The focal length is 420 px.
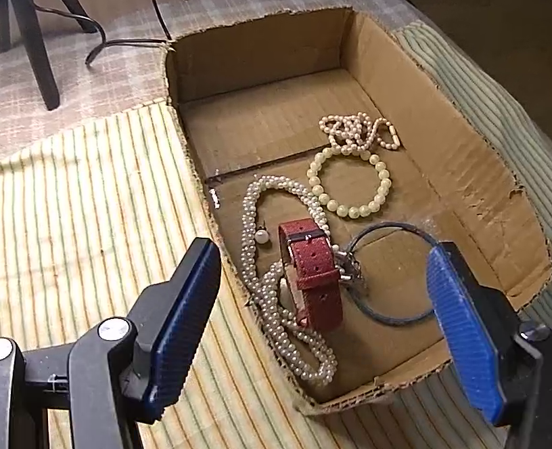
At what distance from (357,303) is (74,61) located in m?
0.33

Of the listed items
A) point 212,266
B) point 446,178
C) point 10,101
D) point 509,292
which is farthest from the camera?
point 10,101

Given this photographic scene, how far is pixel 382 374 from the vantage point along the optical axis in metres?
0.23

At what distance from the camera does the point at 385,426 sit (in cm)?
21.6

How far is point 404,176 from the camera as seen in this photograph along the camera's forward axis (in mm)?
296

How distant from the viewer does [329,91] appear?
329 millimetres

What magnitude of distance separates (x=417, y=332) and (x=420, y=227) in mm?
73

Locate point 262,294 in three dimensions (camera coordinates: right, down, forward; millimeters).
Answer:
(-8, 40, 237)

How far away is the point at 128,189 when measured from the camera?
27.8 centimetres

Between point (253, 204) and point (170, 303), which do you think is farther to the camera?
point (253, 204)

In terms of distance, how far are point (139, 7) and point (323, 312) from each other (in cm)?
37.5

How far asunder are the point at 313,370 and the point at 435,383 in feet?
0.26

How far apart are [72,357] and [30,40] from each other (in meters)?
0.32

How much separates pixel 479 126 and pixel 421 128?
0.09 m

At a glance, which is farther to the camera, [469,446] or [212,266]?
[469,446]

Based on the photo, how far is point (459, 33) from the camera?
1.00 m

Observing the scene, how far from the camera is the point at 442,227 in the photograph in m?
0.27

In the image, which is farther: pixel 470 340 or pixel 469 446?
pixel 469 446

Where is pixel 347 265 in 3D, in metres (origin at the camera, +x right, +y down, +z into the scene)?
(0.042, 0.025, 0.247)

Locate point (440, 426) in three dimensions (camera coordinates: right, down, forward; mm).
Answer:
(92, 125, 215)

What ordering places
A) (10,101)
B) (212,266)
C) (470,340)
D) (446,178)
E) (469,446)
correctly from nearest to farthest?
(470,340), (212,266), (469,446), (446,178), (10,101)

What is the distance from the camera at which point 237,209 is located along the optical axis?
27.4cm

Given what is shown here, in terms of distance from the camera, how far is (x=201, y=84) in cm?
30.8
